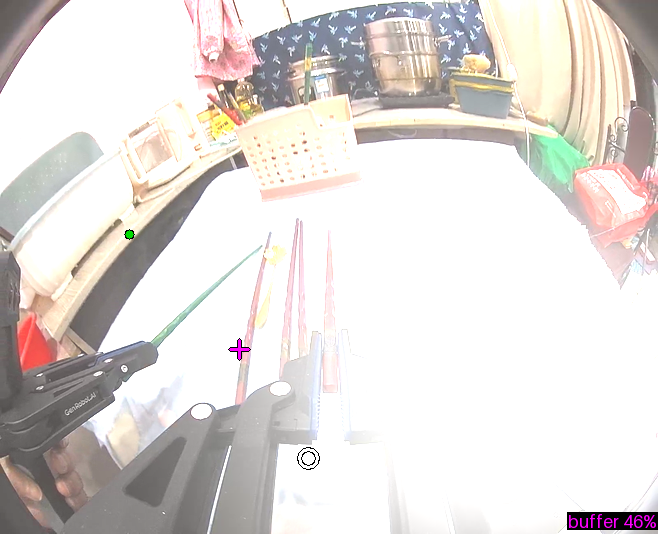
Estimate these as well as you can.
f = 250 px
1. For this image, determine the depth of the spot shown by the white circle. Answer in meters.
Approximately 0.138 m.
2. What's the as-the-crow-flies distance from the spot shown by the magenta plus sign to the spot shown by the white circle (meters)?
Approximately 0.117 m.
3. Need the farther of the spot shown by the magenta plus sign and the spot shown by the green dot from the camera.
The spot shown by the green dot.
